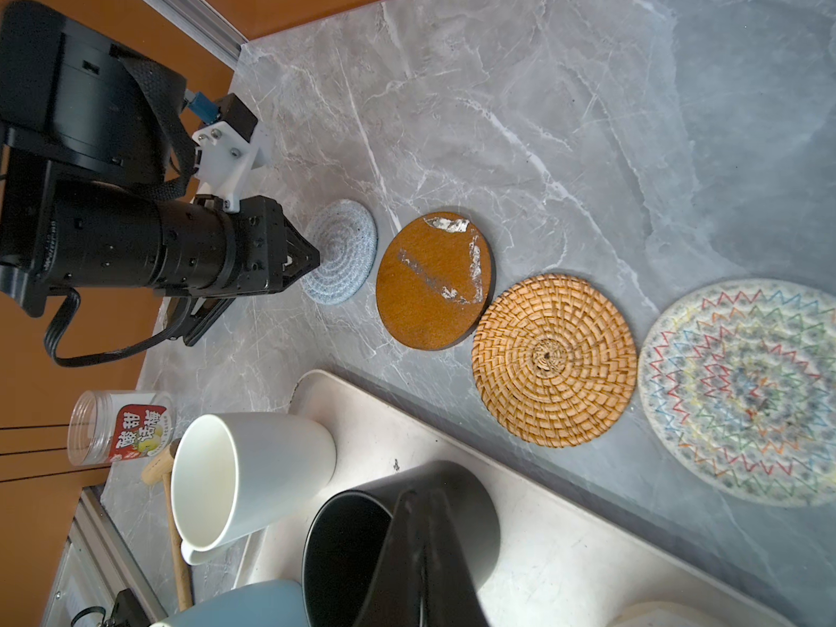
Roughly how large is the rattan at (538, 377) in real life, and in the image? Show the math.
Real size: about 10.5 cm
Edges: (497, 419), (612, 304)
Size in the image = sqrt((612 - 497)^2 + (419 - 304)^2) = 163 px
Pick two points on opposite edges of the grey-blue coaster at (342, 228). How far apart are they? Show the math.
Real size: about 10.3 cm
Edges: (336, 303), (344, 200)
Size in the image = sqrt((344 - 336)^2 + (303 - 200)^2) = 103 px
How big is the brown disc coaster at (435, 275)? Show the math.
Real size: about 10.8 cm
Edges: (434, 213), (434, 349)
Size in the image = 349 - 213 = 136 px
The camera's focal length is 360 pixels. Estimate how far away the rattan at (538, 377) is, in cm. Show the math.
Depth = focal length * real size / size in the image = 360 * 10.5 / 163 = 23.2 cm
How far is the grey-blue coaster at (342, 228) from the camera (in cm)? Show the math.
Depth = focal length * real size / size in the image = 360 * 10.3 / 103 = 36.0 cm
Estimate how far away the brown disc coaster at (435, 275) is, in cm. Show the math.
Depth = focal length * real size / size in the image = 360 * 10.8 / 136 = 28.6 cm
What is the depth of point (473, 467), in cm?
25.6
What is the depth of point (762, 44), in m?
0.217
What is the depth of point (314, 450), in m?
0.298
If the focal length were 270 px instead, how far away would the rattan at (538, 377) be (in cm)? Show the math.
Depth = focal length * real size / size in the image = 270 * 10.5 / 163 = 17.4 cm
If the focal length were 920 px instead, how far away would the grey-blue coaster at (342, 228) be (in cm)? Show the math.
Depth = focal length * real size / size in the image = 920 * 10.3 / 103 = 92.0 cm
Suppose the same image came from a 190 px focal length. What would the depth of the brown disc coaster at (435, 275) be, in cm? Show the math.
Depth = focal length * real size / size in the image = 190 * 10.8 / 136 = 15.1 cm
